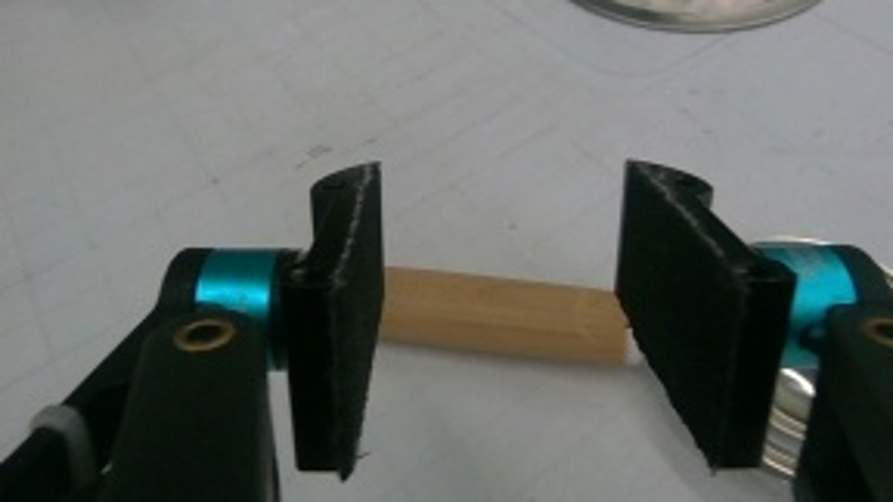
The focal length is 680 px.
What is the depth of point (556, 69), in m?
0.282
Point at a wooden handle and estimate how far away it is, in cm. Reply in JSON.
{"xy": [460, 311], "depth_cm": 19.1}
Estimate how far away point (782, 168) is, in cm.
23.7
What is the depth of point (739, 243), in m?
0.079
